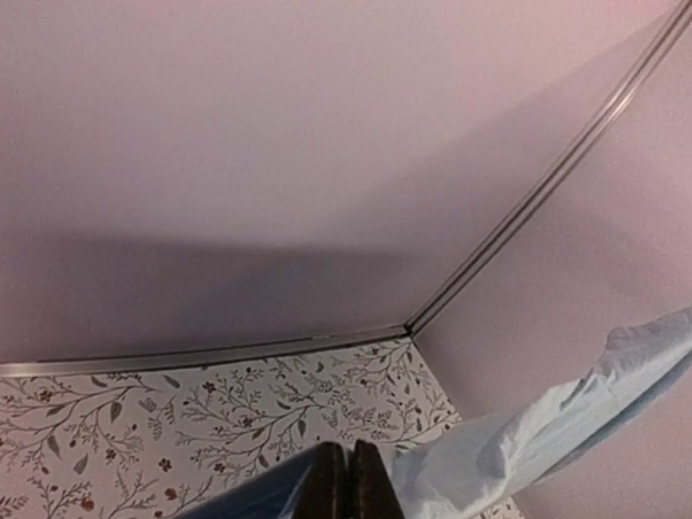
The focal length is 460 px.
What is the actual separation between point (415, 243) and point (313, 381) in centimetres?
28.8

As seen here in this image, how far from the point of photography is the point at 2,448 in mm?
392

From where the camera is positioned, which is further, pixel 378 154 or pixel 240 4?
pixel 378 154

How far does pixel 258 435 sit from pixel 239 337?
0.16 meters

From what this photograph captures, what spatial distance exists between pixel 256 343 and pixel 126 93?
1.671 ft

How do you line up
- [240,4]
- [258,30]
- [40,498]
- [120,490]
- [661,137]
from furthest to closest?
[661,137]
[120,490]
[40,498]
[258,30]
[240,4]

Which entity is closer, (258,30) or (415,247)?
(258,30)

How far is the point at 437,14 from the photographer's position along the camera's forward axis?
0.40m

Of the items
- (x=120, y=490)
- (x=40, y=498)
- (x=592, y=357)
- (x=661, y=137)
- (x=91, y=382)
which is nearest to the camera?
(x=40, y=498)

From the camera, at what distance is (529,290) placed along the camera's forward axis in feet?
2.82

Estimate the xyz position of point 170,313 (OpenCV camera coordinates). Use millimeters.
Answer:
(-229, 72, 569)

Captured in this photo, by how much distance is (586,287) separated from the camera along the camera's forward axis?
77.2 centimetres

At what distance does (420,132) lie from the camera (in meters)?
0.53

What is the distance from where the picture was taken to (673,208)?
653mm

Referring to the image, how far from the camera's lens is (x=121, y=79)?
11.97 inches

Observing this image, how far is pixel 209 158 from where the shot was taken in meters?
0.41

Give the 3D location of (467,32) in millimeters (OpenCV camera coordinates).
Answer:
(131, -242, 437)

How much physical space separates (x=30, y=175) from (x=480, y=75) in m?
0.49

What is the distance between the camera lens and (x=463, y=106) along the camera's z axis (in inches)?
20.98

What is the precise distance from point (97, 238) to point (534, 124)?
24.41 inches

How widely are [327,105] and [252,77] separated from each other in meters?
0.09

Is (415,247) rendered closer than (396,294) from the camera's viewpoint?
Yes

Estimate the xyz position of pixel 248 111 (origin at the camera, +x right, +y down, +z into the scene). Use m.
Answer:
(-0.088, -0.133, 0.393)
